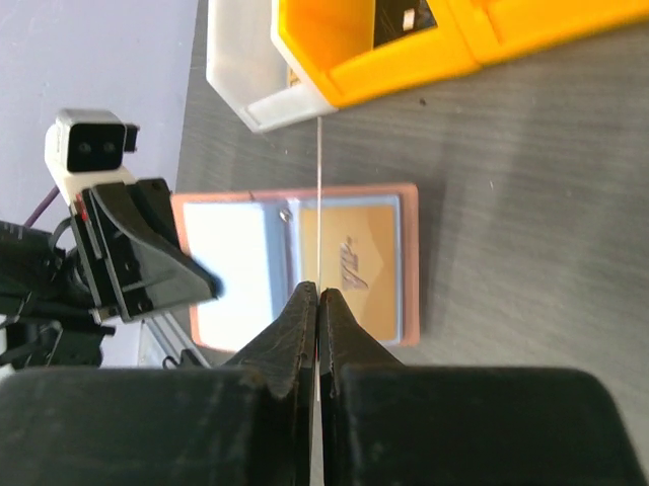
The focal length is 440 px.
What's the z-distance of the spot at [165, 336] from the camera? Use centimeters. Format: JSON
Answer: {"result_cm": 70.1}
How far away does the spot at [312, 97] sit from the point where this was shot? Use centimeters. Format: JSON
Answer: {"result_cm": 32.3}
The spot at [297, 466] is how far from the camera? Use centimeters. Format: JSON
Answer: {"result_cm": 6.4}
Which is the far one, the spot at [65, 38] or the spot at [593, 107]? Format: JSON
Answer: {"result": "spot at [65, 38]"}
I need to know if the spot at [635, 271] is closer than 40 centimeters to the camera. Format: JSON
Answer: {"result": true}
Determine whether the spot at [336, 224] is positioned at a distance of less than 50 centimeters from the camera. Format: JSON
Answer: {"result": true}
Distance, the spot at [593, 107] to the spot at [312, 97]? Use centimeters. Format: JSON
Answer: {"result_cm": 18.3}
